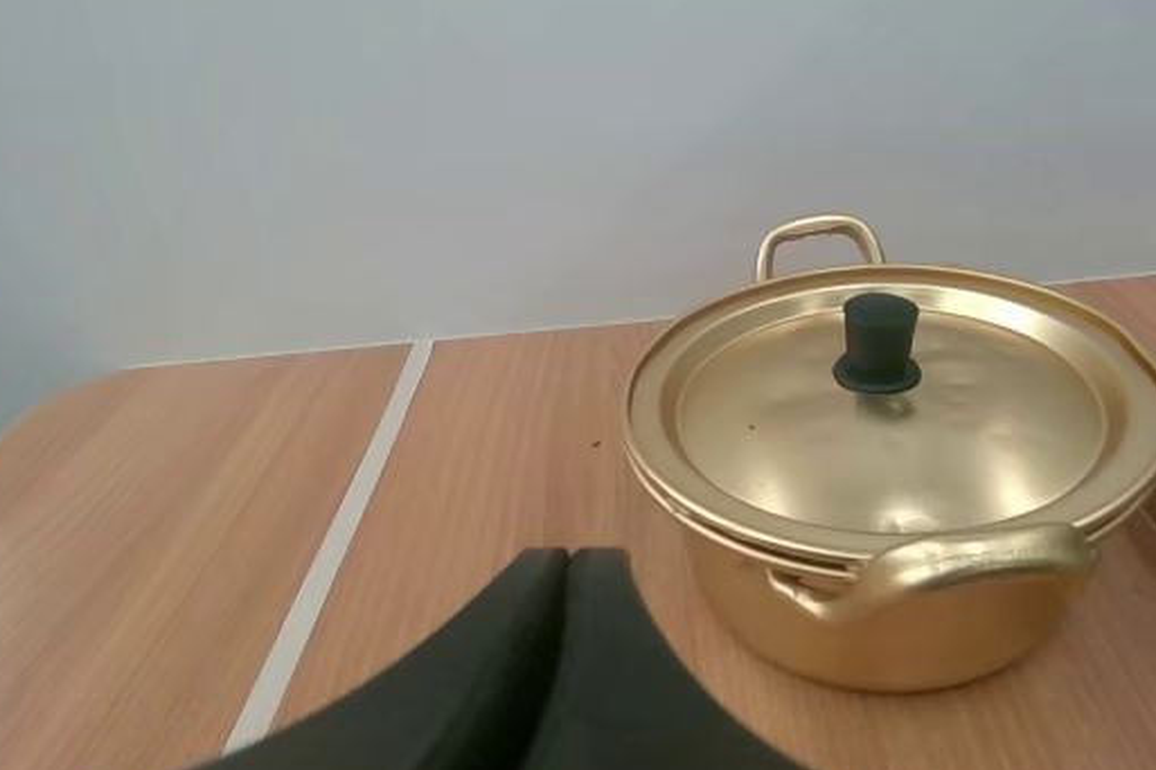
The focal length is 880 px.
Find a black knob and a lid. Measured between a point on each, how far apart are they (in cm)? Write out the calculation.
Black knob: at (879, 368), depth ≈ 26.9 cm
Lid: at (834, 413), depth ≈ 26.3 cm
Difference across the image ≈ 2.0 cm
Depth difference = 26.9 - 26.3 = 0.6 cm
Total distance = √(difference across the image² + depth difference²) = √(2.0² + 0.6²) = 2.1 cm
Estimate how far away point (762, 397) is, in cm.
27.9
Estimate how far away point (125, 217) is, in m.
0.461
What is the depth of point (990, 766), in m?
0.241
